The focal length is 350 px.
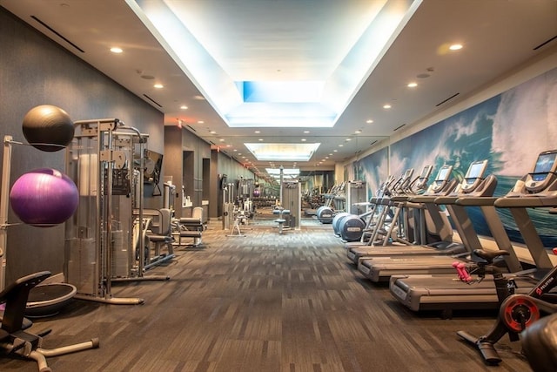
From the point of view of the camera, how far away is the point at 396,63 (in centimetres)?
538

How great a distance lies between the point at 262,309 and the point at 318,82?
703 centimetres

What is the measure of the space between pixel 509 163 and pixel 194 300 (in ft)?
17.3

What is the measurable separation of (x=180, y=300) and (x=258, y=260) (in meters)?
2.47

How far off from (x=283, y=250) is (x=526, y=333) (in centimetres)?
618

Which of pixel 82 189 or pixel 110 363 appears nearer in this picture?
pixel 110 363

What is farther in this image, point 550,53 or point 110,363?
point 550,53

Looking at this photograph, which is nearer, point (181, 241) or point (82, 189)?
point (82, 189)

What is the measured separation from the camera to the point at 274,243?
8.36 metres

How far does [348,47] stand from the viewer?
257 inches

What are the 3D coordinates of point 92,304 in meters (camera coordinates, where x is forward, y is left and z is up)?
(3.76, 2.01, -1.28)

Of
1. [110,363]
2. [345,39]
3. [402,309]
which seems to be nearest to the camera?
[110,363]

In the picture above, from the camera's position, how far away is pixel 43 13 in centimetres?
389

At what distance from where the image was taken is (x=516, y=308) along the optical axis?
8.10 feet

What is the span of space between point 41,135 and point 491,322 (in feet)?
14.4

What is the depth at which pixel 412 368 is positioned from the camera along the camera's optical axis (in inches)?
94.0

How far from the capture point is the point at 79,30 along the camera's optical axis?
4.34 metres

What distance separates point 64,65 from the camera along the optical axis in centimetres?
486

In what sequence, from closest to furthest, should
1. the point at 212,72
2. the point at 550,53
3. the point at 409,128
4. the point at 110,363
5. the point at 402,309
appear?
the point at 110,363 → the point at 402,309 → the point at 550,53 → the point at 212,72 → the point at 409,128

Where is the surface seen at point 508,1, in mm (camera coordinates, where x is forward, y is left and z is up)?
(3596, -2378, 1906)

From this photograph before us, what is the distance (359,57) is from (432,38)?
7.77ft

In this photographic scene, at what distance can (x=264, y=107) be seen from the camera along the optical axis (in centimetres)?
986

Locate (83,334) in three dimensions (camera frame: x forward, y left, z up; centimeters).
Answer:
(296, 165, -127)
